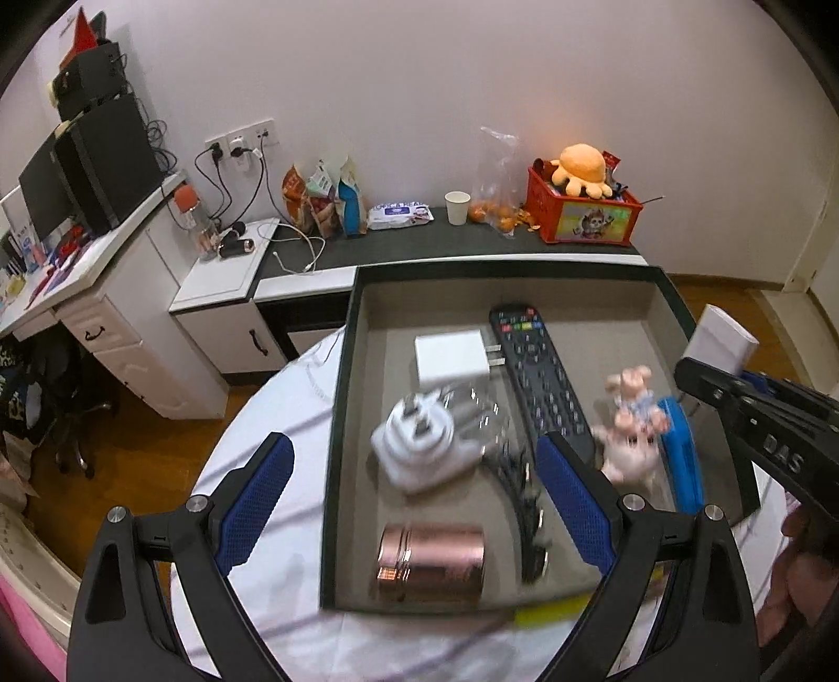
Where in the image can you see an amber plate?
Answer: not in this picture
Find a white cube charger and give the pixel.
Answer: <451, 357>
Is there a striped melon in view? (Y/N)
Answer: N
